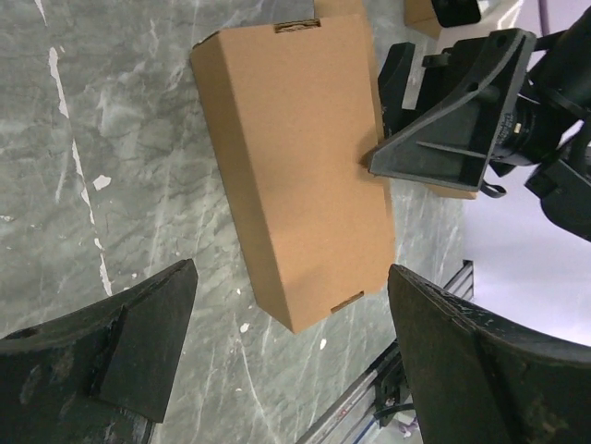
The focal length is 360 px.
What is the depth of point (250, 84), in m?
0.185
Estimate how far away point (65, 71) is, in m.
0.168
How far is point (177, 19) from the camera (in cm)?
20.8
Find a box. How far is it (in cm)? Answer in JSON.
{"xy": [286, 87], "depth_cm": 19.6}
